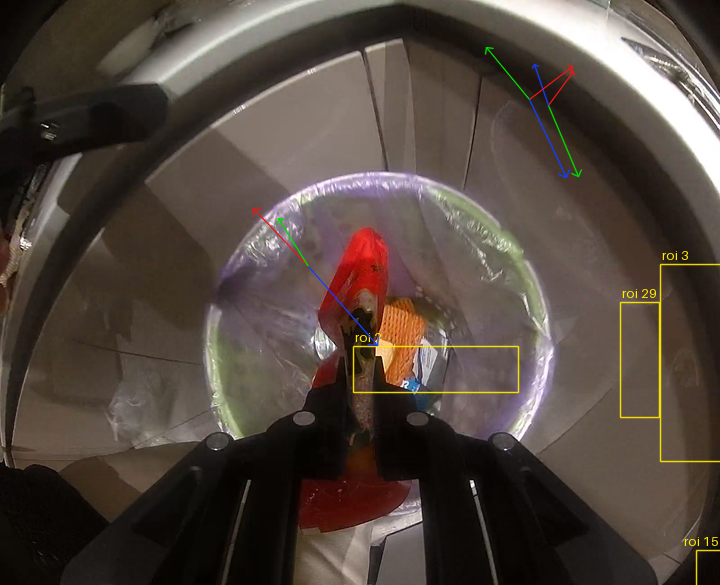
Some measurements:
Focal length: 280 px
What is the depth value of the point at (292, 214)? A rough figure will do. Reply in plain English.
Its depth is about 228 mm.

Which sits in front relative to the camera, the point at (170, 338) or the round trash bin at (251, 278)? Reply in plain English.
Should be the round trash bin at (251, 278).

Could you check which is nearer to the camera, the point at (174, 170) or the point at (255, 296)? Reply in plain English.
The nearer one is the point at (174, 170).

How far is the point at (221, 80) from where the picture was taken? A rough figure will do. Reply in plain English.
119 mm, roughly.

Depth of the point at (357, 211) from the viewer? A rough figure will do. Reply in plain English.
242 mm from the camera.

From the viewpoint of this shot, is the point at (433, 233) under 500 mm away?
yes

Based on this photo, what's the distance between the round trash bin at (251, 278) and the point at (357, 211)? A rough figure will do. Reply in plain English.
Looks like 111 mm.

